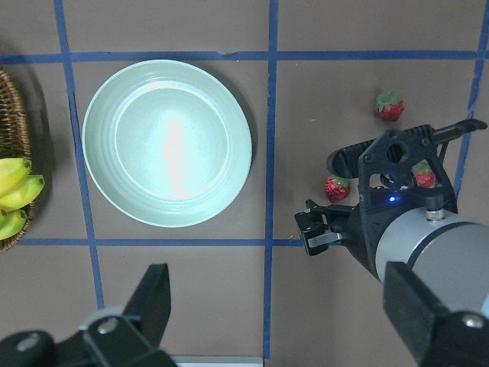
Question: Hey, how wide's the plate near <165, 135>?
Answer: 19.6 centimeters

